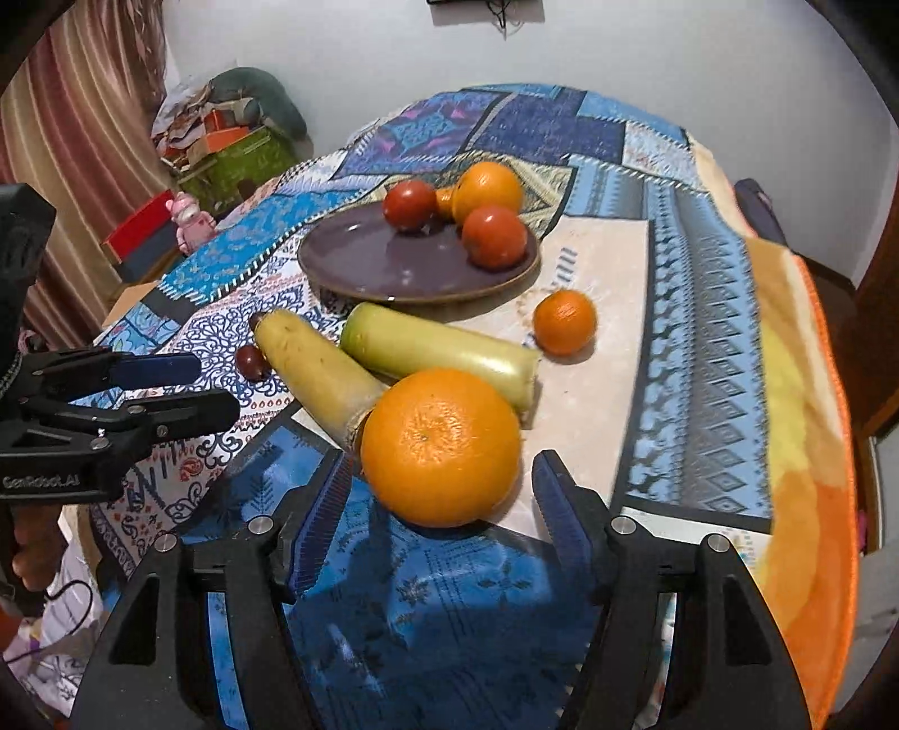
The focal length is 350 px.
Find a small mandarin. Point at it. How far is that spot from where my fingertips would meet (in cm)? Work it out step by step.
Where the fingertips would meet: pixel (442, 468), depth: about 12.9 cm
Small mandarin: pixel (563, 322), depth: about 17.4 cm
Ahead = object depth - fingertip depth = 17.4 - 12.9 = 4.5 cm
Right of the fingertips: about 6.4 cm
Down from the fingertips: about -6.3 cm
Total distance = sqrt(ahead^2 + right^2 + down^2) = sqrt(4.5^2 + 6.4^2 + (-6.3)^2) = 10.0 cm
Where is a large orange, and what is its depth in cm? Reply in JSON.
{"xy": [441, 447], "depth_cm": 11.5}
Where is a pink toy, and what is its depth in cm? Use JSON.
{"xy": [189, 219], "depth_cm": 73.6}
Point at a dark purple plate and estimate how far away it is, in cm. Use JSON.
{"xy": [360, 264], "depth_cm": 25.9}
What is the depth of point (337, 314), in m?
0.229
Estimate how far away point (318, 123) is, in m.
1.246
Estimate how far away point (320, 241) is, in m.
0.269
